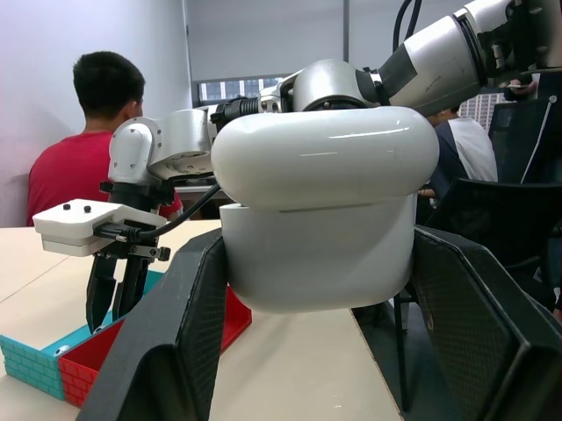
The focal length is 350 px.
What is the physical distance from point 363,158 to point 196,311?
0.046m

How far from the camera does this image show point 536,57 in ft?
0.809

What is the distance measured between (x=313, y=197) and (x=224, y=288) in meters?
0.034

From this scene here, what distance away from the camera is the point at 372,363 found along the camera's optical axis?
0.860ft

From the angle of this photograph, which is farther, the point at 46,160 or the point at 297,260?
the point at 46,160

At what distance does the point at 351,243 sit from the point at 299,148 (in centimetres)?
2.8

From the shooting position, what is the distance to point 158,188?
325mm

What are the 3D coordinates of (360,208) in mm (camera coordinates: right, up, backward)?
(19, 1, -83)

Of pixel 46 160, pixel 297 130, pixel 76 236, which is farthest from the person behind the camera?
pixel 46 160

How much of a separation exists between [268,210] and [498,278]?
0.165ft

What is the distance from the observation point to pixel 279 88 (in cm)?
28.5

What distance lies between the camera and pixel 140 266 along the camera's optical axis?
294mm

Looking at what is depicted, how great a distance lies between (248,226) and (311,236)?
16 mm

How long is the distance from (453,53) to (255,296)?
25.2 cm

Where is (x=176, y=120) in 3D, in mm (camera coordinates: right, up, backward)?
(-91, 79, -298)

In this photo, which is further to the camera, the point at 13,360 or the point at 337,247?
the point at 13,360

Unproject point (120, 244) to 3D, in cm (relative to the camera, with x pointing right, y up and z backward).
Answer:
(-12.6, -2.6, -27.0)

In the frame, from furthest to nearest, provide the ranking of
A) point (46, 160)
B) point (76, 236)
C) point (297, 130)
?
point (46, 160)
point (76, 236)
point (297, 130)

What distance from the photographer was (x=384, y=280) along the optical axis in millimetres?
88

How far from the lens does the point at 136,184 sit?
0.305 metres

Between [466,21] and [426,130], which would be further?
[466,21]

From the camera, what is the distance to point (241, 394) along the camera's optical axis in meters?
0.230

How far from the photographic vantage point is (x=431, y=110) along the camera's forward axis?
0.927 ft
